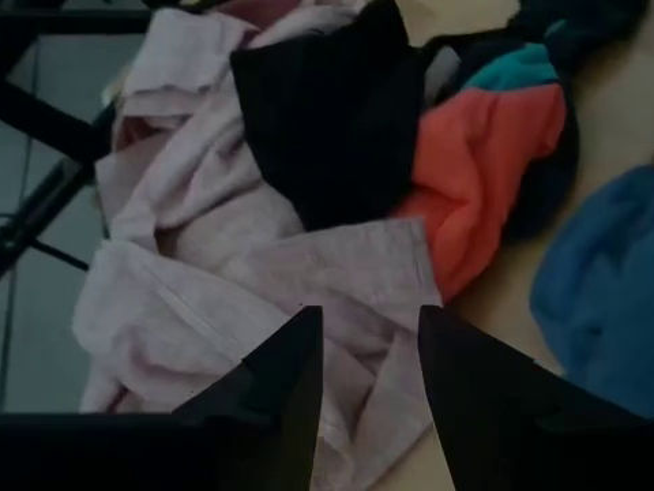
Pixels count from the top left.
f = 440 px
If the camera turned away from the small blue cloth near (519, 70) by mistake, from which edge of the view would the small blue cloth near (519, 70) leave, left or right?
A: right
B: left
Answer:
A
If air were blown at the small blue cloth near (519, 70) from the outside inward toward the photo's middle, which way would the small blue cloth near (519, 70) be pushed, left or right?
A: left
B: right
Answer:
A
